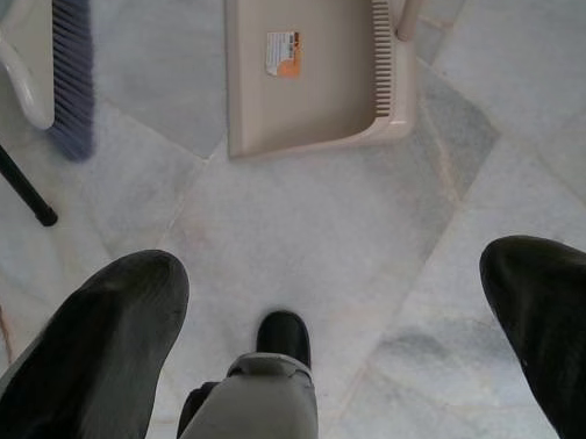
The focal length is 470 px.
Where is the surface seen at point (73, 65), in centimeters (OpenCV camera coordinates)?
(-30.0, -21.1, 63.5)

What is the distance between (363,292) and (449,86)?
299 millimetres

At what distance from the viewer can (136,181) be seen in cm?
65.3

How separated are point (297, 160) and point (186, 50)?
8.74 inches

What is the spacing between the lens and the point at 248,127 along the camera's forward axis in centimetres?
64.4

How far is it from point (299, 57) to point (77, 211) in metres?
0.38

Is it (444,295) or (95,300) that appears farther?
(444,295)

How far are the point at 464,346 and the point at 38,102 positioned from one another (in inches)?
24.10

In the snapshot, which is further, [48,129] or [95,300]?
[48,129]

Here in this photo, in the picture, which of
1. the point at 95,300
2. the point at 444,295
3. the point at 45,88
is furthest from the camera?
the point at 444,295

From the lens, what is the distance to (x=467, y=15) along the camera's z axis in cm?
65.5

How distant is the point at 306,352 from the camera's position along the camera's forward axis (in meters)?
0.61

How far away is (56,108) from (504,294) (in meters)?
0.62

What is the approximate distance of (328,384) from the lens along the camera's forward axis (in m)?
0.62

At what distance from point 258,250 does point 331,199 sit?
121 mm

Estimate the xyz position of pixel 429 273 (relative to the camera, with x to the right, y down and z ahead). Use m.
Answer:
(0.179, 0.072, 0.632)

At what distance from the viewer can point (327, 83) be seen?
640mm

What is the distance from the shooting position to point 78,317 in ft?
0.22

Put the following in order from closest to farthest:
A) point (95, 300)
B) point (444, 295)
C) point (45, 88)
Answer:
point (95, 300), point (45, 88), point (444, 295)

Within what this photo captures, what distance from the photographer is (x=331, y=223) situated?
64.0cm

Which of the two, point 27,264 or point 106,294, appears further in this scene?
point 27,264

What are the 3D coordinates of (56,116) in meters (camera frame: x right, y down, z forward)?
(-0.305, -0.133, 0.595)

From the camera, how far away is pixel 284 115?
643mm
